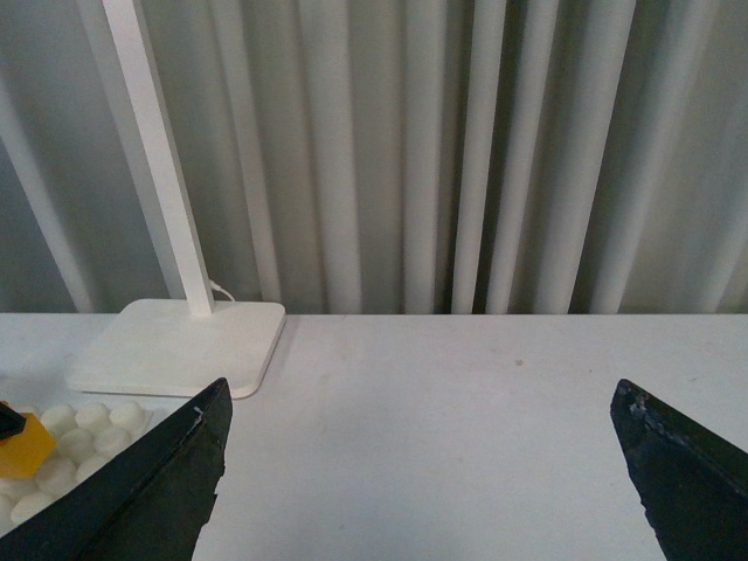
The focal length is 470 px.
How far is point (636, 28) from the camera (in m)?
0.468
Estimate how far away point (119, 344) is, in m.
0.531
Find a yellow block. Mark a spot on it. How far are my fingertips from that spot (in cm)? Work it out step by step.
Where the fingertips would meet: pixel (411, 390), depth ≈ 10.0 cm
Yellow block: pixel (25, 450), depth ≈ 34.2 cm
Ahead = object depth − fingertip depth = 34.2 − 10.0 = 24.2 cm
Right of the fingertips ≈ -26.7 cm
Down from the fingertips ≈ 10.0 cm
Distance = √(ahead² + right² + down²) = √(24.2² + (-26.7)² + 10.0²) = 37.4 cm
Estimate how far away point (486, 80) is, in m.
0.476
